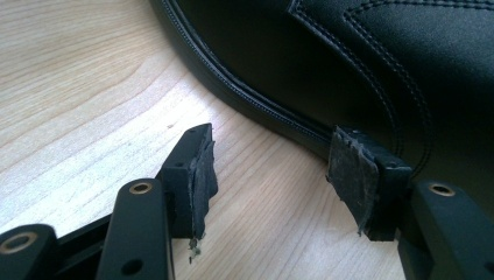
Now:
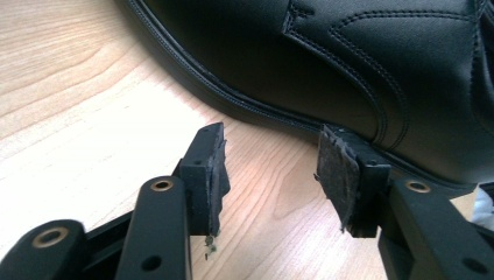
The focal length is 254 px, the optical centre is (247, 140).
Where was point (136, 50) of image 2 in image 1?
[177, 63]
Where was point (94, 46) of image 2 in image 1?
[135, 61]
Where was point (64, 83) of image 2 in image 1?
[108, 103]
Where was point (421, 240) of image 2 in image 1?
on the gripper
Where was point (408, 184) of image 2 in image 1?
on the gripper
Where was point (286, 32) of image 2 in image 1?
moved
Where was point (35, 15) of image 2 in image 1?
[77, 32]
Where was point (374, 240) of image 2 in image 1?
hidden
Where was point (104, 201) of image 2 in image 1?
hidden
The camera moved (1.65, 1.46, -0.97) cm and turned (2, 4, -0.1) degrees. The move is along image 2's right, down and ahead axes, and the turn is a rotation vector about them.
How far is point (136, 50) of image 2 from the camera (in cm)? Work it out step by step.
Same point in image 1: (177, 63)
Lens distortion: small
Without the rotation = (177, 63) rotated by (-2, -4, 0.1) degrees = (158, 71)
Disparity in x = 158 - 136 = 22 px
Pixels from centre = 158 - 247 = -89 px
Depth = (focal length · move right - pixels from centre · move ahead) / disparity = (254 · 1.65 - (-89) · (-0.97)) / 22 = (419.1 - 86.33) / 22 = 332.77 / 22 = 15.1 cm
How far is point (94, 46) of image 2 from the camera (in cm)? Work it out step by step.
Same point in image 1: (135, 61)
Lens distortion: small
Without the rotation = (135, 61) rotated by (-2, -4, 0.1) degrees = (115, 68)
Disparity in y = 68 - 46 = 22 px
Pixels from centre = 68 - 140 = -72 px
Depth = (focal length · move down - pixels from centre · move ahead) / disparity = (254 · 1.46 - (-72) · (-0.97)) / 22 = (370.84 - 69.84) / 22 = 301 / 22 = 13.7 cm
